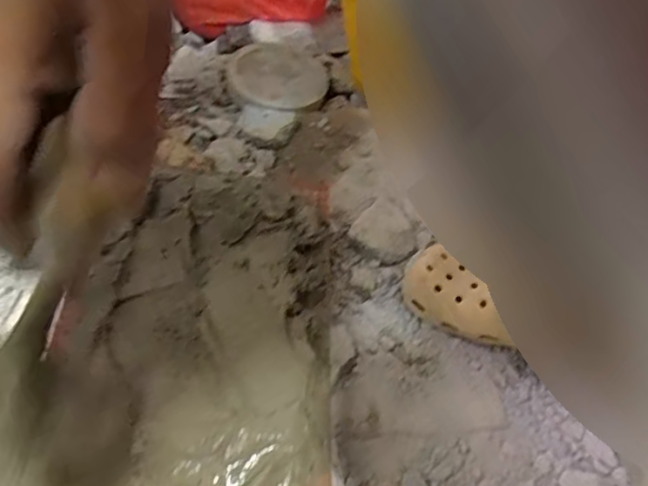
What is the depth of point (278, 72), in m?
0.87
